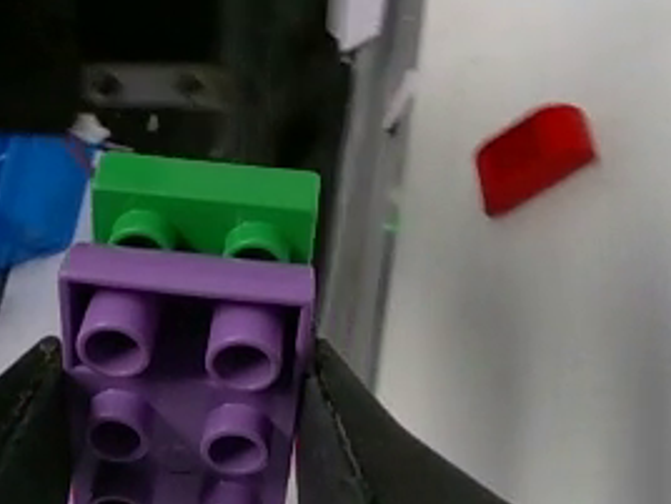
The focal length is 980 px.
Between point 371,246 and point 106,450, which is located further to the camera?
point 371,246

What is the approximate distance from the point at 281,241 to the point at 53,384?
3.6 cm

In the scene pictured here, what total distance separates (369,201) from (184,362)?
0.485 metres

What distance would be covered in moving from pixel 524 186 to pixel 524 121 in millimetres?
33

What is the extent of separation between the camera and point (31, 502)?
0.104 m

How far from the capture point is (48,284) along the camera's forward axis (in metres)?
0.894

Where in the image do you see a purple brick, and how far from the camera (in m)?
[181,425], 0.132 m

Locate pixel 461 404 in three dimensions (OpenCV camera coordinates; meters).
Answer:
(0.060, 0.074, 0.487)

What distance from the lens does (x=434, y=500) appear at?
8.7 centimetres

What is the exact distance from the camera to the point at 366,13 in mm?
689

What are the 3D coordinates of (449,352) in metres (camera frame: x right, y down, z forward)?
(0.056, 0.051, 0.507)

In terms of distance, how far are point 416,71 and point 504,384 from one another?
0.236 metres

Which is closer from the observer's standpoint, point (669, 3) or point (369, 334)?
point (669, 3)

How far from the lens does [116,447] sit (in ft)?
0.429

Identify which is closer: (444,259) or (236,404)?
(236,404)

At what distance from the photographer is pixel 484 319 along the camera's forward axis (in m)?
0.499

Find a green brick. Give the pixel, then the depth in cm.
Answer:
(206, 206), 13.3 cm

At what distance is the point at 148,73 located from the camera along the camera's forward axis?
230 millimetres

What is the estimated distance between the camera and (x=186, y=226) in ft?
0.441
